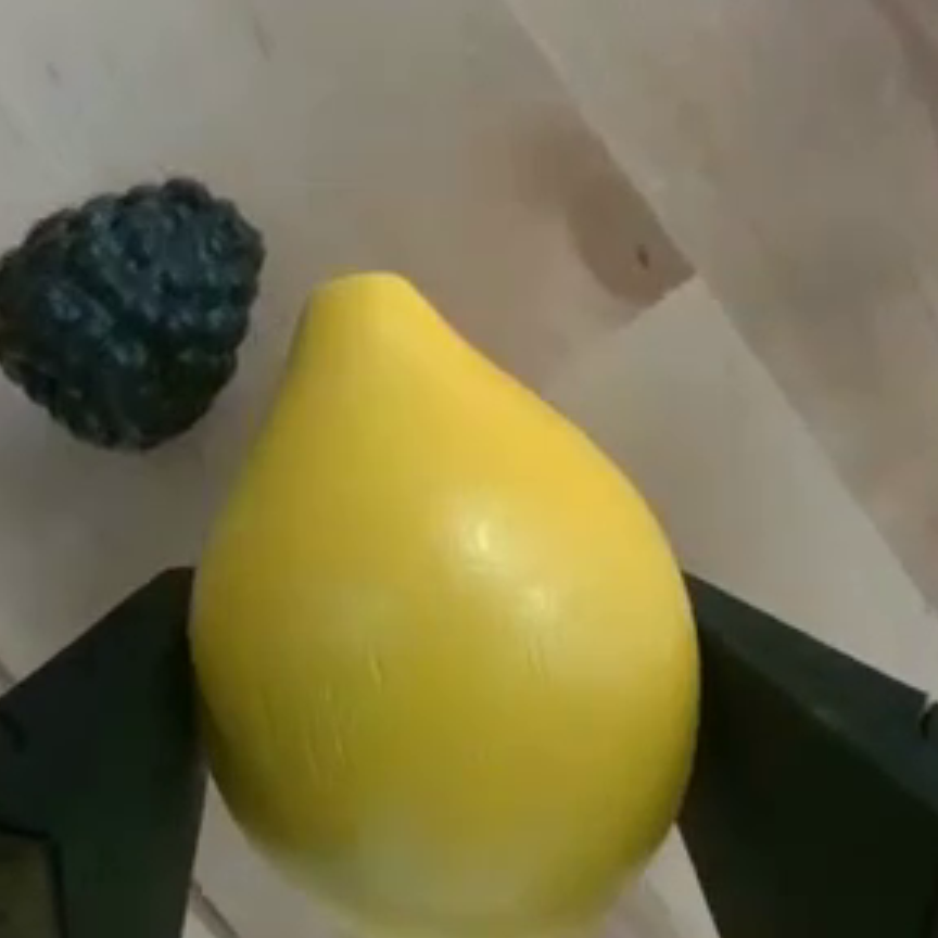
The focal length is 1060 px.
Swiping on a touchscreen showing this image from the yellow lemon straight over to the blackberry, would the swipe go right or left?
left
Which way, leftward or rightward in the camera's view, must the blackberry be slid to knock into the yellow lemon?
rightward
